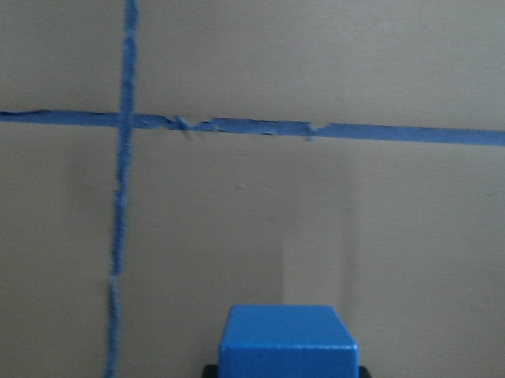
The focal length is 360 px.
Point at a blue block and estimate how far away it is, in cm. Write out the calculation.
Position in the image: (271, 340)
Endpoints: (221, 341), (354, 341)
Apparent size = 354 − 221 = 133 px
Actual size ≈ 5.2 cm
Depth = focal length × actual size ÷ apparent size = 360 × 5.2 ÷ 133 = 14.1 cm
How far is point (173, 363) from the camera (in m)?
0.24
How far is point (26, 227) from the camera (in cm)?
24.9
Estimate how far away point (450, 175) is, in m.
0.24
